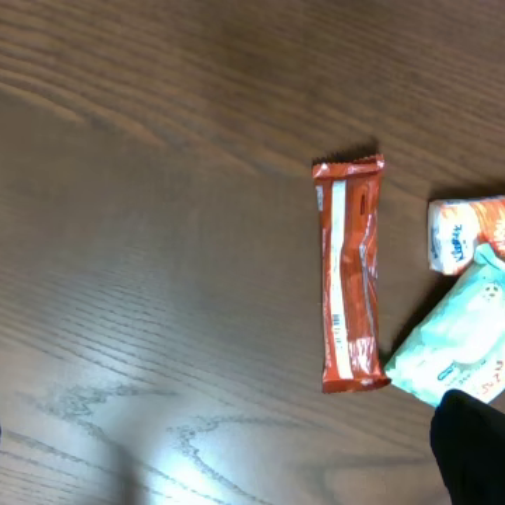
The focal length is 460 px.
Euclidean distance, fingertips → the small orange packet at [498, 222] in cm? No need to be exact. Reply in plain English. From the end effector fingertips to the small orange packet at [498, 222] it is 32 centimeters.
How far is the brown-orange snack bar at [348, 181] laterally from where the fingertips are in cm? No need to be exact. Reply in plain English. The horizontal offset in the image from the tool tip to the brown-orange snack bar at [348, 181] is 10 centimeters right.
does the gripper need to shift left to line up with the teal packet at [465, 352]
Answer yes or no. no
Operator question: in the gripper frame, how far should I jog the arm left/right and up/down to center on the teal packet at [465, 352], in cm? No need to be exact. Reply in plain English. The sideways and vertical offset from the gripper's axis to the teal packet at [465, 352] is 18 centimeters right and 14 centimeters down.
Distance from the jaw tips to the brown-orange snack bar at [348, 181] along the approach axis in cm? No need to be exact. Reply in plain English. The gripper's remaining advance to be level with the brown-orange snack bar at [348, 181] is 26 centimeters.
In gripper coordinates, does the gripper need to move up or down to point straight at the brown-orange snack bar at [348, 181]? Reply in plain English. For pointing at the brown-orange snack bar at [348, 181], the required vertical shift in the gripper's own frame is down.
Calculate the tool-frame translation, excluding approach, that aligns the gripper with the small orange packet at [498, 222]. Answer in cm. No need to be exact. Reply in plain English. The sideways and vertical offset from the gripper's axis to the small orange packet at [498, 222] is 21 centimeters right and 5 centimeters down.
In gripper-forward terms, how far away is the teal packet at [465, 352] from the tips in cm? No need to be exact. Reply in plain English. The forward distance from the fingertips along the gripper's pointing direction to the teal packet at [465, 352] is 19 centimeters.
